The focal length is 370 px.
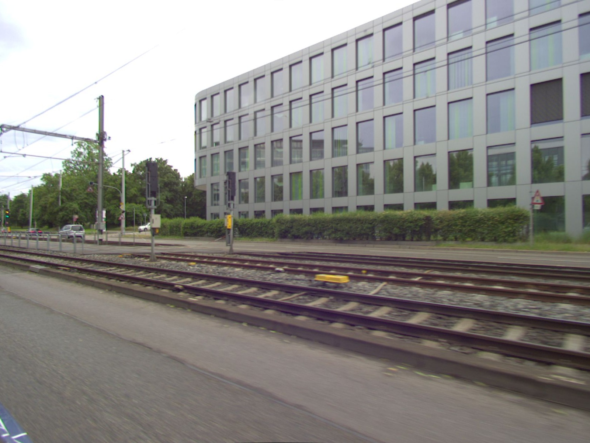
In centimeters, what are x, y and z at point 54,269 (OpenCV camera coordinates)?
(-849, 165, 1266)

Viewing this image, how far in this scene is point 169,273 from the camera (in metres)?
10.9

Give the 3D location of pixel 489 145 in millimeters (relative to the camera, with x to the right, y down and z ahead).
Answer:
(13118, -4996, 25331)

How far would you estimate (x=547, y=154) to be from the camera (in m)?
27.0

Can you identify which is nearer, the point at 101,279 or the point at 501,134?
the point at 101,279

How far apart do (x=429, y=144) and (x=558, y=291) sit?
70.9ft

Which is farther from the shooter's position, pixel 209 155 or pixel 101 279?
pixel 209 155

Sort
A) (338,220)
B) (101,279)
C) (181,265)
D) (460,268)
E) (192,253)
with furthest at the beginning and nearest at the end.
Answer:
1. (338,220)
2. (192,253)
3. (181,265)
4. (460,268)
5. (101,279)

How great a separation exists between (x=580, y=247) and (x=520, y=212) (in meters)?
3.11

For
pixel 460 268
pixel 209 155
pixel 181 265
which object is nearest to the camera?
pixel 460 268

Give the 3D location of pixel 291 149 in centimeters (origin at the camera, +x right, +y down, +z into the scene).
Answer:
(-34, -695, 3672)

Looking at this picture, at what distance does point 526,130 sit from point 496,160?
5251mm

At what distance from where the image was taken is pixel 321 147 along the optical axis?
3958 cm

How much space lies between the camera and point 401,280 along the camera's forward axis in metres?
8.52

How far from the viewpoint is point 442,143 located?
89.5 feet

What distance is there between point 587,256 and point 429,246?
22.9ft

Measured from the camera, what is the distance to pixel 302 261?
13927 mm

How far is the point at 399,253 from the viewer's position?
690 inches

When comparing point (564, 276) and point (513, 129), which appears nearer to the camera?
point (564, 276)

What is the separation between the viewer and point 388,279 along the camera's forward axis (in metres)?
8.71

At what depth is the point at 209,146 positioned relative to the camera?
44580mm

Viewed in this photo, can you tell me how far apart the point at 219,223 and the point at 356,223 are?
14.2 meters

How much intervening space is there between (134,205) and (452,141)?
2417 inches
